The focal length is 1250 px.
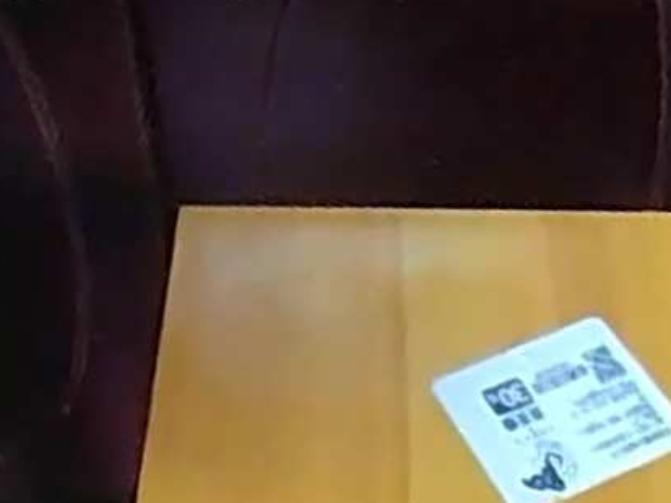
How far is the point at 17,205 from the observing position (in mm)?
591

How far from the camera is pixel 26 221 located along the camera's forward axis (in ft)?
1.952

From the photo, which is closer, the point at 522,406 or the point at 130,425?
the point at 522,406

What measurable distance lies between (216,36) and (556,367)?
23.9 cm

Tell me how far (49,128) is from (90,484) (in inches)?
7.30

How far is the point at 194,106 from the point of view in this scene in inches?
22.37

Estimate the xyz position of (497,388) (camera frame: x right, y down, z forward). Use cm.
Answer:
(4.8, 4.0, 37.5)

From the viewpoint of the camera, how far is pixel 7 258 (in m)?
0.602

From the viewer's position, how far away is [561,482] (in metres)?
0.355

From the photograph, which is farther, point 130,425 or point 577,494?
point 130,425

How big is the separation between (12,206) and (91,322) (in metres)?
0.072

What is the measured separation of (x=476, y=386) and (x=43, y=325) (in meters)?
0.302

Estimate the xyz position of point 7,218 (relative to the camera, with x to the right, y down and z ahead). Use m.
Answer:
(-0.158, -0.016, 0.593)

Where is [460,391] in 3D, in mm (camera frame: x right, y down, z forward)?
(37, 41, 376)

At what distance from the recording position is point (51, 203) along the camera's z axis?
59.2 centimetres

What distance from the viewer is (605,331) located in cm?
38.8

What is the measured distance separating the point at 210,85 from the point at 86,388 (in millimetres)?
174

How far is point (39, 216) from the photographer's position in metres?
0.595

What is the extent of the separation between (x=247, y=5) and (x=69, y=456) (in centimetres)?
25.2

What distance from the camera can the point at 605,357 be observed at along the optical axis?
38.3 cm
